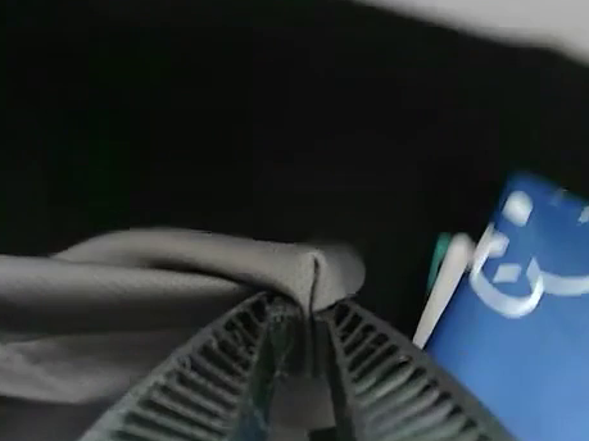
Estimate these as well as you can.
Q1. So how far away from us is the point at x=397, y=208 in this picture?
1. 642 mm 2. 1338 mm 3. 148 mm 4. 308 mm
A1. 4

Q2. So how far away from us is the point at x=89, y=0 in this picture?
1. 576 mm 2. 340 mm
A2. 2

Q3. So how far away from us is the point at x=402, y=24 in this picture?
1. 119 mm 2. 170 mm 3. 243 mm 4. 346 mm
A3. 4

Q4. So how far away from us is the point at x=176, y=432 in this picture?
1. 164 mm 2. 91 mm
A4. 2

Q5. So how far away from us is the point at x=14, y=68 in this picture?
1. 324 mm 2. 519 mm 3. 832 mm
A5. 1

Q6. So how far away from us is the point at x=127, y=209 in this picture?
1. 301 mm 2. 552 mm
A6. 1

